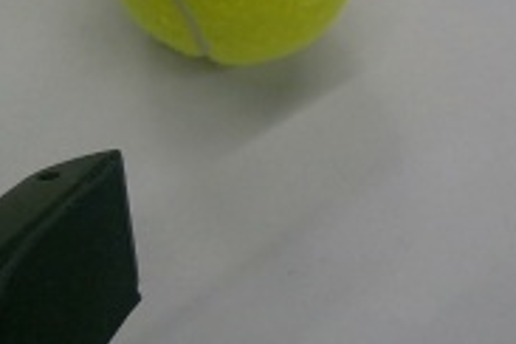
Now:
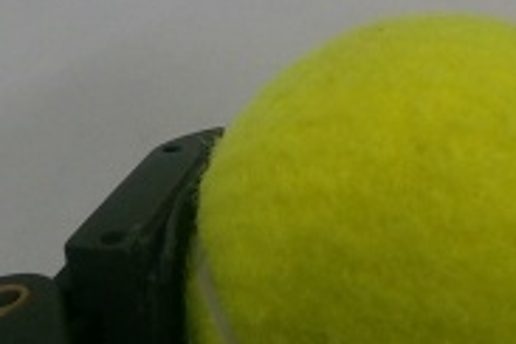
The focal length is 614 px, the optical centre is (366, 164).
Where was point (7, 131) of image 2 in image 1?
out of view
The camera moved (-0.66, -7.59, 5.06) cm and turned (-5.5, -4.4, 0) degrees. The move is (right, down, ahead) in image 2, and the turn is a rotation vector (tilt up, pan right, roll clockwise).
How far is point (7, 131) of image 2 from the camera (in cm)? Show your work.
In image 1: out of view, so can't triangulate
Depth by eye ≈ 12.9 cm
